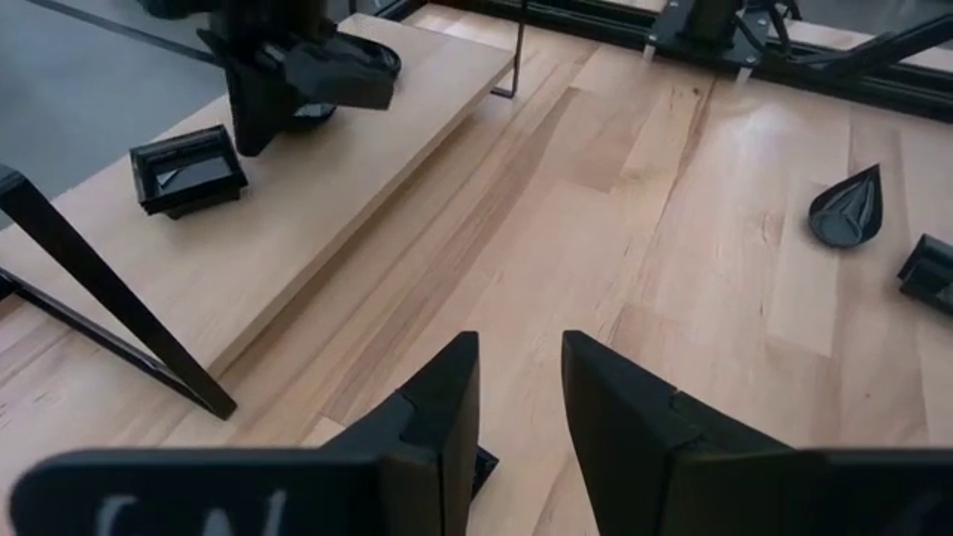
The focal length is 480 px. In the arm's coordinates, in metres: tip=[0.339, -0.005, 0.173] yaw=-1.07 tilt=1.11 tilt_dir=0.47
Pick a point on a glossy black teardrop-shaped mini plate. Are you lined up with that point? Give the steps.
Glossy black teardrop-shaped mini plate: pixel (845, 215)
Spot straight below the gripper: below the image
Error right in the image ~ 0.290 m
Error up in the image ~ 0.236 m
Image right, in the arm's axes = (cos(yaw), sin(yaw)) = (cos(-1.07), sin(-1.07)) = (0.480, -0.877)
Image up, in the arm's axes = (-sin(yaw), cos(yaw)) = (0.877, 0.480)
Move = error right * image right + error up * image up = 0.290 * (0.480, -0.877) + 0.236 * (0.877, 0.480) = (0.346, -0.141) m
Goal = tip + move = (0.339, -0.005) + (0.346, -0.141) = (0.685, -0.146) m
Distance to move = sqrt(0.346**2 + (-0.141)**2) = 0.374 m
Lined up (within 0.02 m)? 0.374 >= 0.02, so no
